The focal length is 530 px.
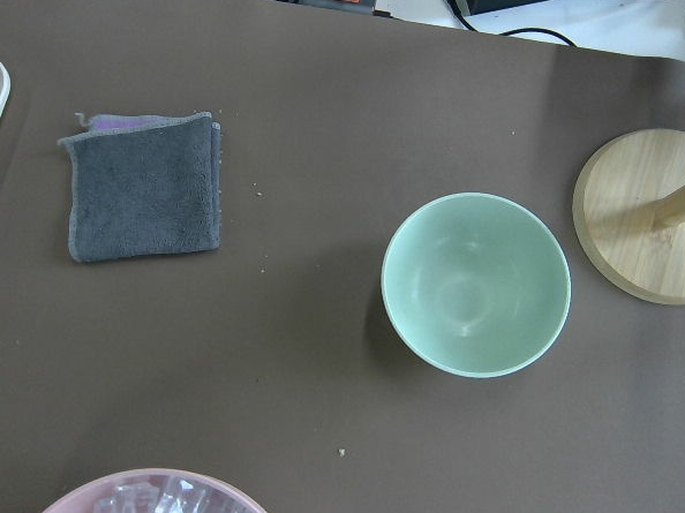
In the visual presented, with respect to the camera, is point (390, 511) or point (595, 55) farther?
point (595, 55)

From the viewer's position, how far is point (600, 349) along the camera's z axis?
418mm

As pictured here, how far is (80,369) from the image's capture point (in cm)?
43.3

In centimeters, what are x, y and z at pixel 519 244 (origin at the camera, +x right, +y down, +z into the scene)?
(13.4, -0.9, 40.0)

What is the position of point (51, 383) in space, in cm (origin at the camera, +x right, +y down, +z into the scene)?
(-23.3, 10.2, 43.2)

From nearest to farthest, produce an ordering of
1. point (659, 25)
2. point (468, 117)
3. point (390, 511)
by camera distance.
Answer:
point (390, 511) → point (468, 117) → point (659, 25)

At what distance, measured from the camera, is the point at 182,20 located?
0.50m

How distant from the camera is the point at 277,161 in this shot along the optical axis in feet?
1.53

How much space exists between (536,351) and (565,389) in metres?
0.07

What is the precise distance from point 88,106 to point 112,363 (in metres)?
0.23

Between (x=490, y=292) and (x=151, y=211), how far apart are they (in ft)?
0.94

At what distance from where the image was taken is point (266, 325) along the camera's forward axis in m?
0.43

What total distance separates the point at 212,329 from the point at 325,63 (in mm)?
257

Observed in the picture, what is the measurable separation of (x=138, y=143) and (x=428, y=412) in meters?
0.33

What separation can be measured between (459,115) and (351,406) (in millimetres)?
266

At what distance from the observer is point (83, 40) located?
503 mm

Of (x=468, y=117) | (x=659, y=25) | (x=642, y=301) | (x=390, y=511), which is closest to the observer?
(x=390, y=511)

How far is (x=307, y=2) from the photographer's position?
58.2 cm

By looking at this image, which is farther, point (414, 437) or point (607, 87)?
point (607, 87)

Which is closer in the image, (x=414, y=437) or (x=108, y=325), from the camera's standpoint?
(x=414, y=437)

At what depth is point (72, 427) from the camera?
1.388 ft

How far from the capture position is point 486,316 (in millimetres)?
416

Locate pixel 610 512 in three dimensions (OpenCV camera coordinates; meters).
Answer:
(0.198, 0.190, 0.391)
